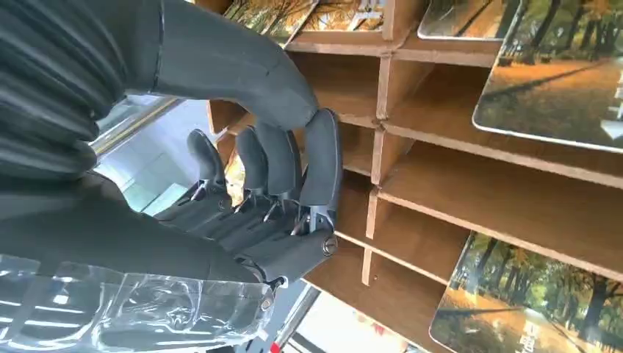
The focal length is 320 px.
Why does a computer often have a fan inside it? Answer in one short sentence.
The fan moves air to keep the parts from overheating.
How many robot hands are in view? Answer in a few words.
One robot hand
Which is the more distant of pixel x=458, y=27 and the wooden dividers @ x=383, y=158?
wooden dividers @ x=383, y=158
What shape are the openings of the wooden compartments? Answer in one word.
Rectangular
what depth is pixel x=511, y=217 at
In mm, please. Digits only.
105
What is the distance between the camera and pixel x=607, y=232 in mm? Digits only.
93
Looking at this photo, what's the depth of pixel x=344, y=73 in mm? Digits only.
148
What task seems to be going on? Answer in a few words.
Sorting items into wooden compartments
